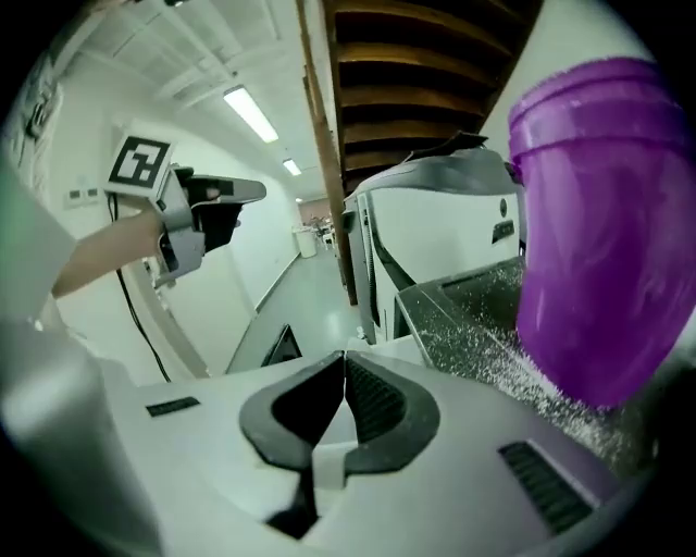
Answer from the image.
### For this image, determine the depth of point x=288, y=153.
Somewhere near 9.9 feet.

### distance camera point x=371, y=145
Somewhere near 3.6 feet.

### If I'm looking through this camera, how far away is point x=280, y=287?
I'd say 8.8 feet.

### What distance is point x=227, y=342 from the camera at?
4.1 feet, roughly.

